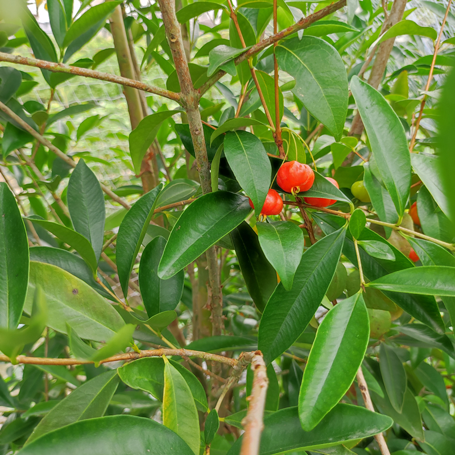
**I want to know how far the drooping leaf at (385, 141) is from the camera. Give it in centimetres.**
31.8

**Work out how far the unripe green fruit at (379, 322) is from the camera's viewpoint. Give it in centimetres.**
41.4

**Need depth of the orange-red fruit at (295, 177) from the camera. Give it in centimetres.**
30.3

**If I'm looking through this camera, how far away is the spot at pixel (18, 240)? Give it in centimetres.**
27.9

